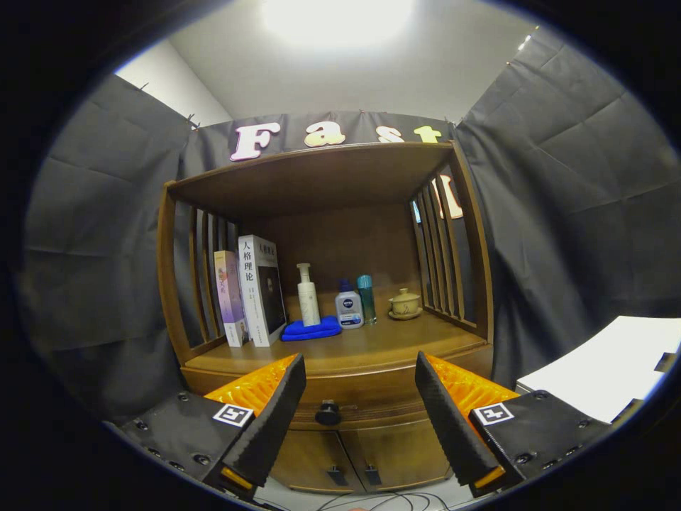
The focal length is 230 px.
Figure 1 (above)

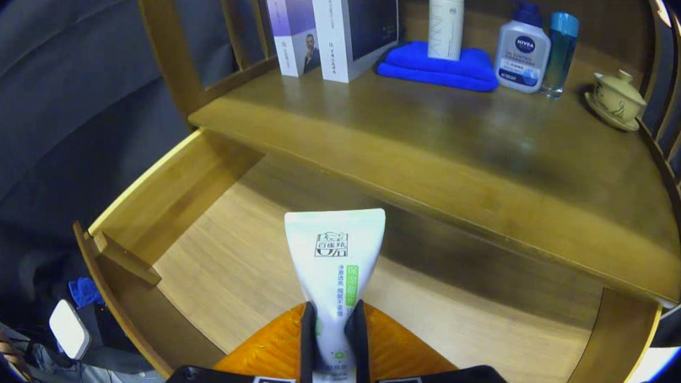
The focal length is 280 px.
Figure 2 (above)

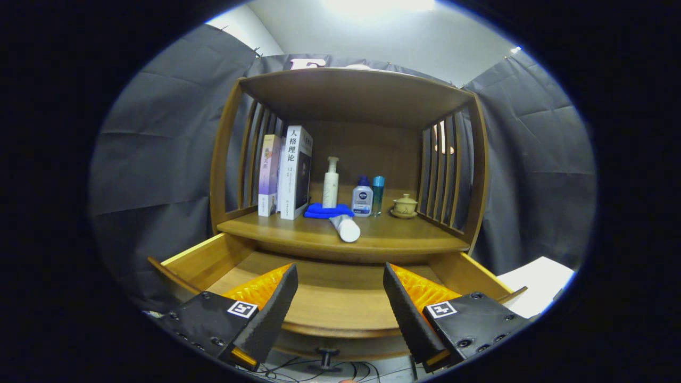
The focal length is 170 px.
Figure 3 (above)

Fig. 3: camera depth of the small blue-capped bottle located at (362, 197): 51.5 cm
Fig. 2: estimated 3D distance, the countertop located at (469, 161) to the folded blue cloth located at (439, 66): 15.7 cm
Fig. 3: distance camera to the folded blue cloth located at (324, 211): 46.9 cm
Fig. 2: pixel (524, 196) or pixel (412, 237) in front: pixel (524, 196)
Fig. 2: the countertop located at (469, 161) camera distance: 18.6 cm
